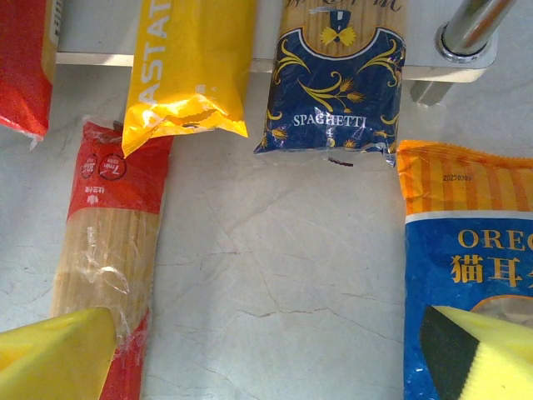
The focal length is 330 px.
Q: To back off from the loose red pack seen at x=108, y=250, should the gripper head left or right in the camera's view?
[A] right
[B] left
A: [A]
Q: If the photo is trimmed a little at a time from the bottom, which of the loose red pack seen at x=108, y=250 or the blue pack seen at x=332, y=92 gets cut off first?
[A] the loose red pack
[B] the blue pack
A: [A]
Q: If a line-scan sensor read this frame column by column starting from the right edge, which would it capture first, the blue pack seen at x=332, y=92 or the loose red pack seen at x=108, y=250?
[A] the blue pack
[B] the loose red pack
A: [A]
